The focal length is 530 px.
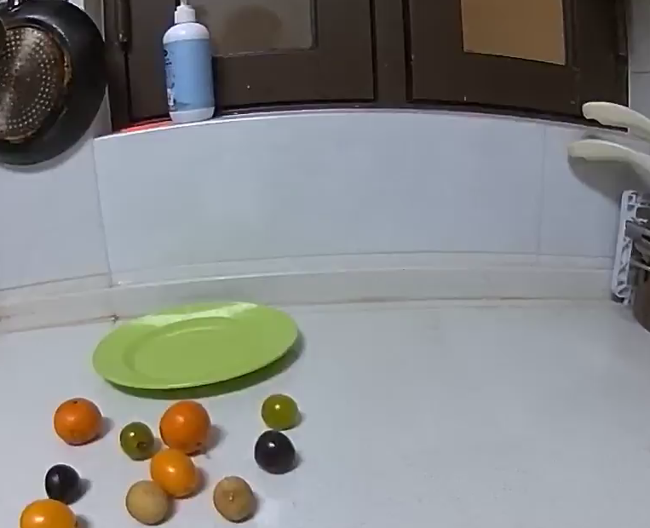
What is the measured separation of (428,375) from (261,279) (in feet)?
0.91

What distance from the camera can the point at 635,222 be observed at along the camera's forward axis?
641mm

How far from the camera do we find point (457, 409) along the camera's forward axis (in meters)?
0.43

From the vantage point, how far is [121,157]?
0.64 meters

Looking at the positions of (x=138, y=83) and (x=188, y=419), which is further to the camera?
(x=138, y=83)

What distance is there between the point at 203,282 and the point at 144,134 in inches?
8.32

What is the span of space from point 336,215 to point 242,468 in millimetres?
394

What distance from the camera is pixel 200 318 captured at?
61.9cm

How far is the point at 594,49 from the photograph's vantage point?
692mm

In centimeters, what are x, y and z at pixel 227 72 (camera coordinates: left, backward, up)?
(12.8, -68.7, 27.0)

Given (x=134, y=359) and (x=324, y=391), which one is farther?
(x=134, y=359)

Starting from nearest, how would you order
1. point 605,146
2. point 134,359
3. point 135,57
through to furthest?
point 134,359
point 605,146
point 135,57

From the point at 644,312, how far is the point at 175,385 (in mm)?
580

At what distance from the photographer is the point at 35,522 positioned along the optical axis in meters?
0.26

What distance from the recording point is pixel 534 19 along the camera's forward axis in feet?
2.27

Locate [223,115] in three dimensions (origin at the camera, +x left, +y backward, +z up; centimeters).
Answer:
(13.3, -68.8, 20.7)

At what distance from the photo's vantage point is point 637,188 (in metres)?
0.68

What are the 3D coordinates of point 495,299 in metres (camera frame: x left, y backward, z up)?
(-0.233, -0.698, -0.041)

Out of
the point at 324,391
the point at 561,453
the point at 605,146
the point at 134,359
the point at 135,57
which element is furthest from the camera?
the point at 135,57

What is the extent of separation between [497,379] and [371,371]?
0.12 meters

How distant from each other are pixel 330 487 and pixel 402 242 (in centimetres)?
41.6

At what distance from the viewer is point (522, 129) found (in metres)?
0.66

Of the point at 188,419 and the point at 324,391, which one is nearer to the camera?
the point at 188,419
